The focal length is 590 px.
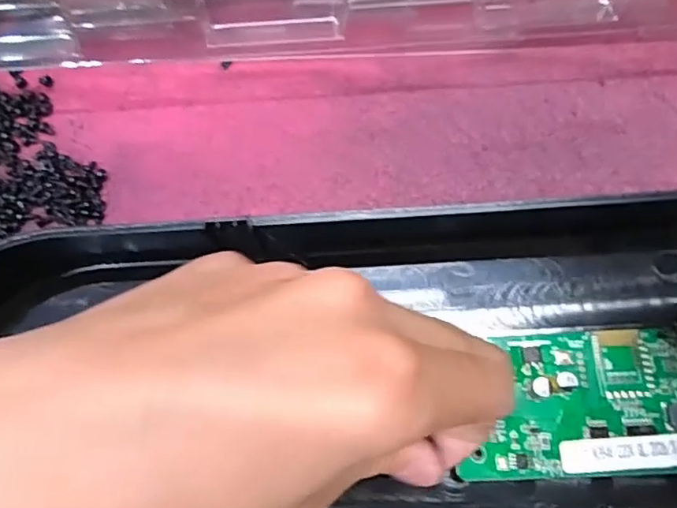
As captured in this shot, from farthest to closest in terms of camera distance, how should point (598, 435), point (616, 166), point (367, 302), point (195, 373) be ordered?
point (616, 166) > point (598, 435) > point (367, 302) > point (195, 373)

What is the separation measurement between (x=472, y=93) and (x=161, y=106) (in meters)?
0.135

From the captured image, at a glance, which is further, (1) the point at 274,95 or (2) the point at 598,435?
(1) the point at 274,95

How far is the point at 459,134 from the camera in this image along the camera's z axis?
0.250 meters

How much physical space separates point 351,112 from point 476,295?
0.303ft

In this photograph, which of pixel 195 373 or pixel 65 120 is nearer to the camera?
pixel 195 373

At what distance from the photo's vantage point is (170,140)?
0.817 ft

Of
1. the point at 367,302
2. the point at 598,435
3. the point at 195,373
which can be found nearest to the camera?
the point at 195,373

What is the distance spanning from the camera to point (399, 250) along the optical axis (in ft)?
0.767

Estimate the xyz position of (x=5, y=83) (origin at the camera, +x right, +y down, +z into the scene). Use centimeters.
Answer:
(-14.9, -7.6, 25.3)

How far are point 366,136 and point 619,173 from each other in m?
0.103

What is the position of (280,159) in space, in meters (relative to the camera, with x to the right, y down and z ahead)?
(-0.025, -0.040, 0.247)

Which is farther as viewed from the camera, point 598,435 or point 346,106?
point 346,106

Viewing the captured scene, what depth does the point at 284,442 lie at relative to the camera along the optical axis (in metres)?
0.118

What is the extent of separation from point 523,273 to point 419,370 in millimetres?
115

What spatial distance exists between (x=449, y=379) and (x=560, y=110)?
160 millimetres

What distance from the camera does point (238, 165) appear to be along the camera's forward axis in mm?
247

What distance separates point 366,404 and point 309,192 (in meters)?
0.133

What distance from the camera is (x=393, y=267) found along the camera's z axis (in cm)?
23.3

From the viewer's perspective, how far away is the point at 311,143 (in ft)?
0.817

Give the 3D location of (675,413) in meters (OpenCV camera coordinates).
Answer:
(0.114, 0.054, 0.212)

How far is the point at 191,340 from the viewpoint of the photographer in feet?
0.409

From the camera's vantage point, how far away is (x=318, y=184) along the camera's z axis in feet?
0.799
